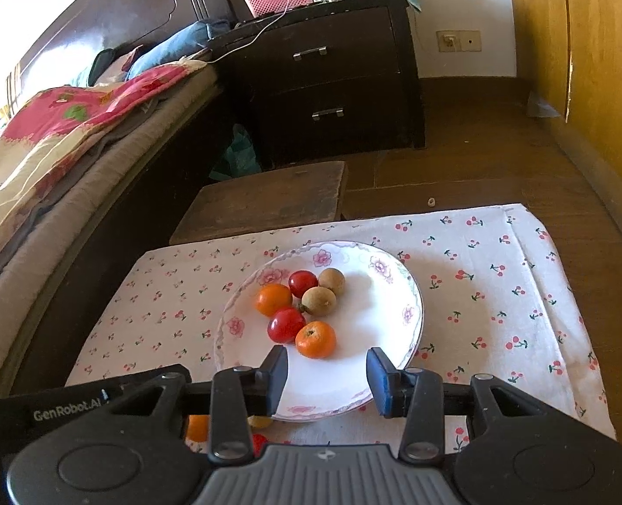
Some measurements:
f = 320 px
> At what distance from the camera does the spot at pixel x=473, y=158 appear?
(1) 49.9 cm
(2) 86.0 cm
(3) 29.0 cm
2
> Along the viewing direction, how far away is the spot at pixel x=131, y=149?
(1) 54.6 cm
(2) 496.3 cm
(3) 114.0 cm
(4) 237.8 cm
1
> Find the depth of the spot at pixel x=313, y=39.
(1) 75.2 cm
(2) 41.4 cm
1
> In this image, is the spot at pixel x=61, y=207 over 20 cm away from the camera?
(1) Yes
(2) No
1
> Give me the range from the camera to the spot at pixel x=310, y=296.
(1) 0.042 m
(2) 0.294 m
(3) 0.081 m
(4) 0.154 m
2
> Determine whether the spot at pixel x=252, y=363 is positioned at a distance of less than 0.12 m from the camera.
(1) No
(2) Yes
1
